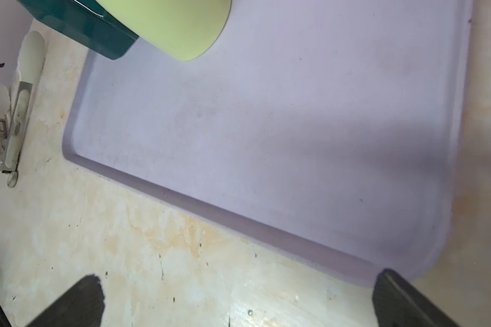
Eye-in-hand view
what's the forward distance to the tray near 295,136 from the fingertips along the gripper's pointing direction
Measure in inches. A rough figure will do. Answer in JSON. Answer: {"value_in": 4}
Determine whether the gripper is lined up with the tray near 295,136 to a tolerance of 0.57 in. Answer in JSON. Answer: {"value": false}
